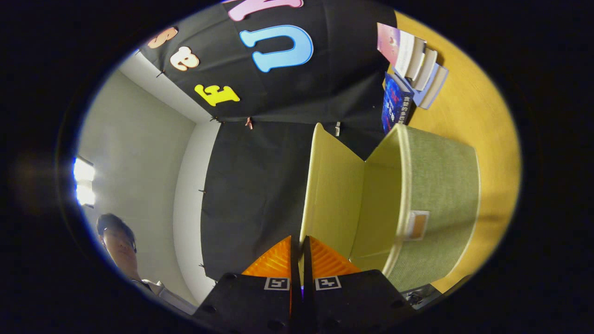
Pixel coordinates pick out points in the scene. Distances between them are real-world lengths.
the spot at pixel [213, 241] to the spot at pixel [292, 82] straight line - 154.0 cm.
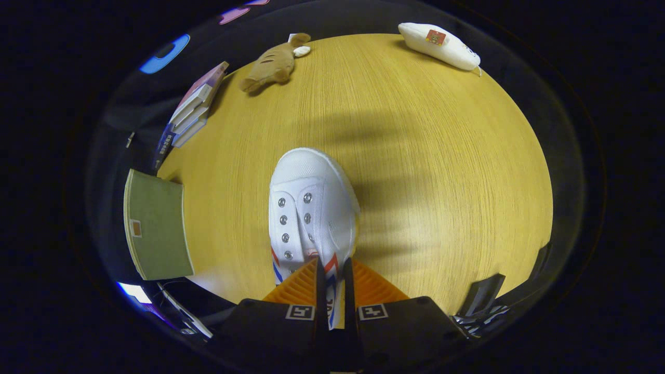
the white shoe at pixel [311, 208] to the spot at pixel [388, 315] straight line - 10.1 cm.
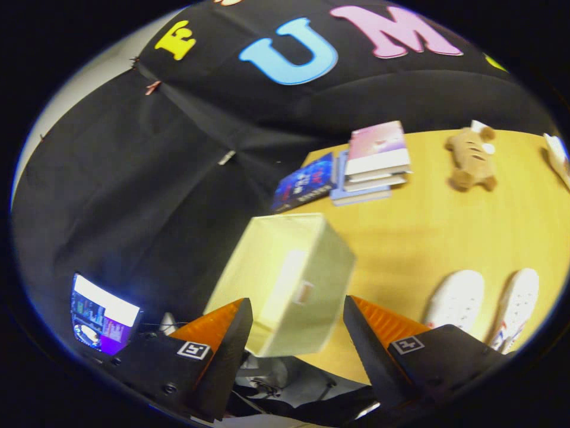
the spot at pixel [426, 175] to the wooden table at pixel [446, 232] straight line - 20.0 cm.
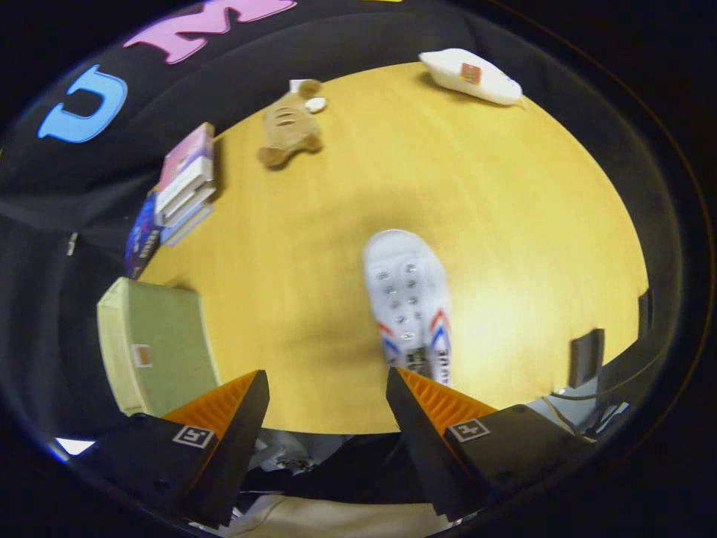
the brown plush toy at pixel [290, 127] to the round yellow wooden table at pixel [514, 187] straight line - 36.0 cm.
